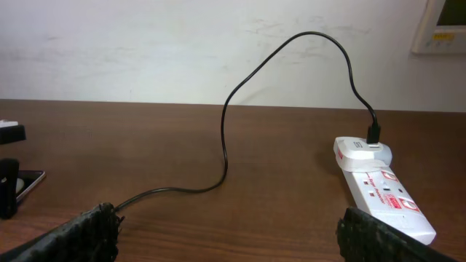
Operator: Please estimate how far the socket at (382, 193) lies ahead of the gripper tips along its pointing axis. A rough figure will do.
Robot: 16 cm
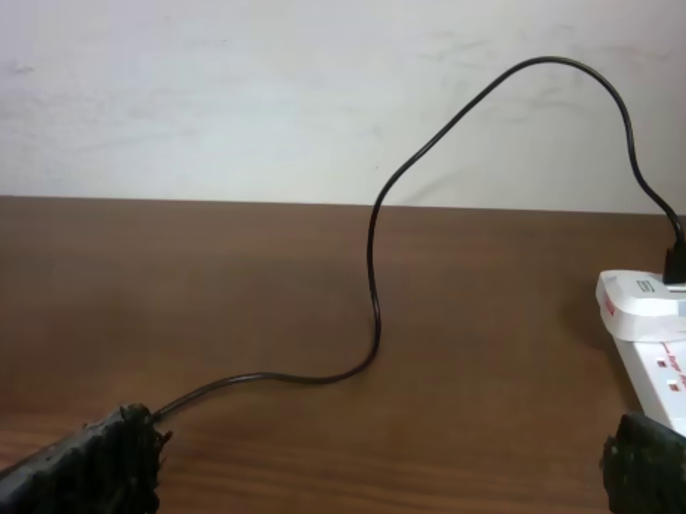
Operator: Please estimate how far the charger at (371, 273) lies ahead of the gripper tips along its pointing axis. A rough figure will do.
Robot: 36 cm
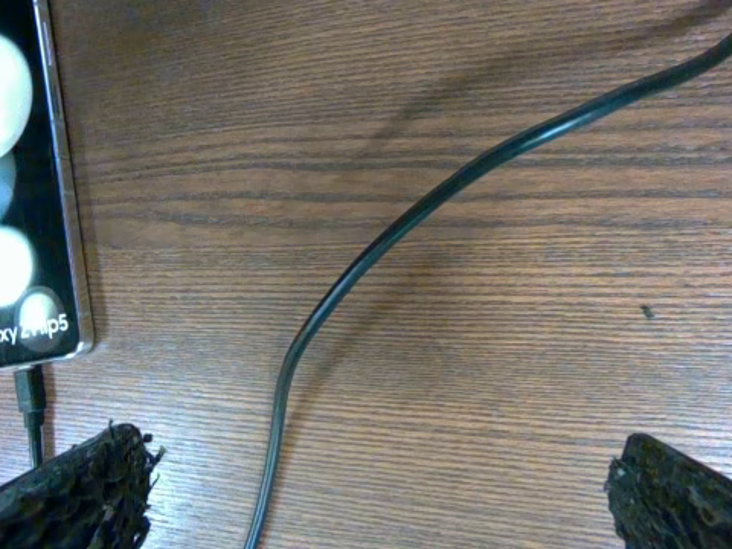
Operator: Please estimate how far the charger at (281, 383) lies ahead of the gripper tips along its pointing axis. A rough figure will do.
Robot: 7 cm
